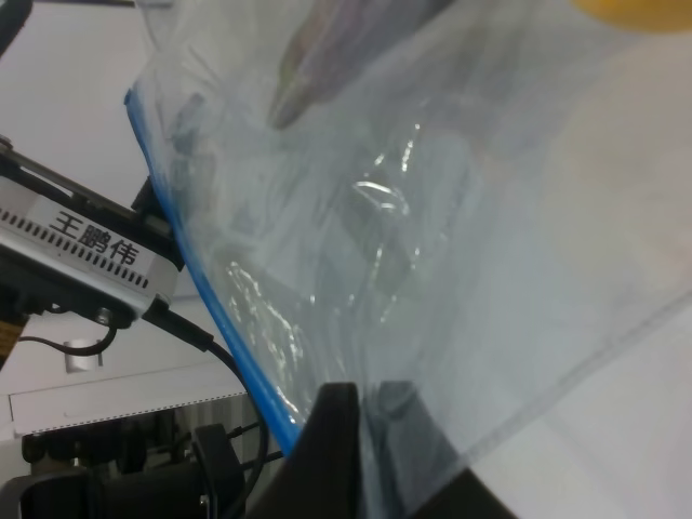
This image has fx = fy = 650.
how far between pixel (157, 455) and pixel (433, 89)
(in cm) Estimated: 605.2 centimetres.
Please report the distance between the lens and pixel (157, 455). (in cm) I'd say 582.8 centimetres.
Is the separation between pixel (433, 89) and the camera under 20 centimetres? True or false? false
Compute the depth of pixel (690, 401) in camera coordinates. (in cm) Maybe 19.7 centimetres.
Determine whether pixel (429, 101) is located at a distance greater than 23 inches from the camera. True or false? false
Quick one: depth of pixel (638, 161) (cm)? I'd estimate 22.2 centimetres.
